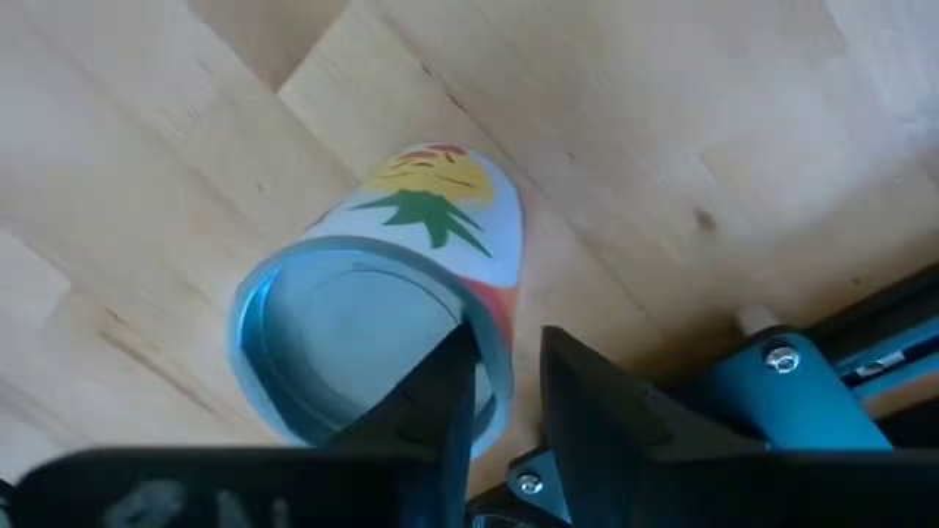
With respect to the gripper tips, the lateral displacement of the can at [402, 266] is 0.9 in left.
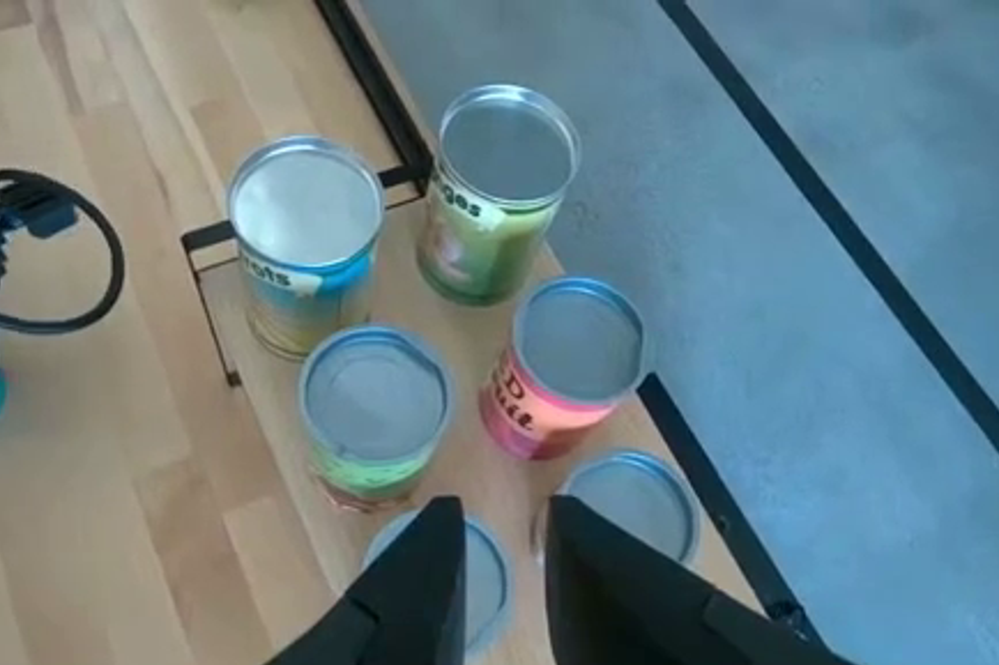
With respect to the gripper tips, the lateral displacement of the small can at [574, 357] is 2.3 in right.
